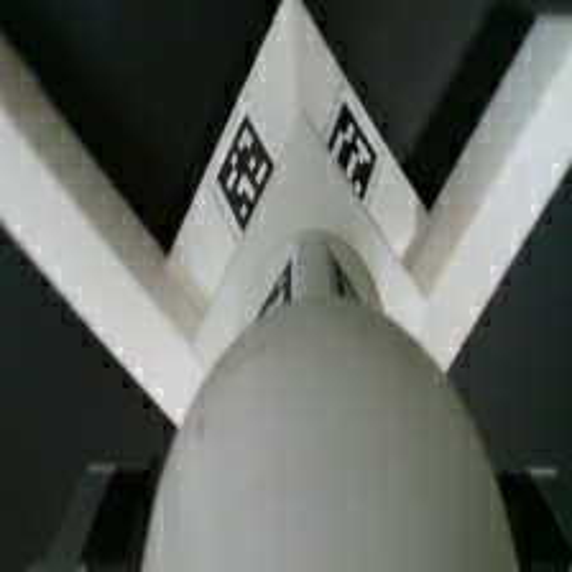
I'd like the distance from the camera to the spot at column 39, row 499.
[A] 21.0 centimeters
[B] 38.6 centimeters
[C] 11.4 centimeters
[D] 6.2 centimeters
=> [A]
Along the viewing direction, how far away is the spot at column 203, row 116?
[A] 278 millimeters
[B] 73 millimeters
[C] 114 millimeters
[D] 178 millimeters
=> [D]
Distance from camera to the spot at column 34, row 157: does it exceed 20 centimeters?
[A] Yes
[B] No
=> [B]
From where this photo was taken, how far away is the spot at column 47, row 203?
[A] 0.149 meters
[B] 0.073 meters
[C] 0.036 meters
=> [A]
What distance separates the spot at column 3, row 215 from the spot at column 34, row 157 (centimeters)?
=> 1.8 centimeters.
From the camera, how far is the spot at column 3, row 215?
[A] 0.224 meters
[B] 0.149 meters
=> [B]
